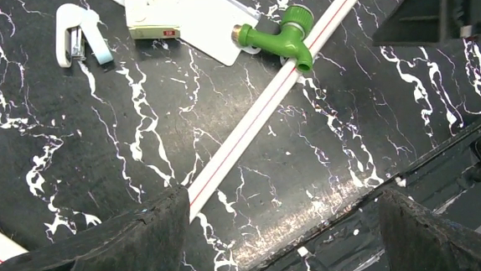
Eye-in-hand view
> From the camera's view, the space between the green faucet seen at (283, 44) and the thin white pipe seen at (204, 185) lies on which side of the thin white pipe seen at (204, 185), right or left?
right
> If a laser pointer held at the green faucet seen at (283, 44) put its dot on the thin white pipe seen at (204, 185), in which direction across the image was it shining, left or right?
left
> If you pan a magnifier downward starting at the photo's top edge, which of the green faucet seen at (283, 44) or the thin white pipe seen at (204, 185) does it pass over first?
the green faucet
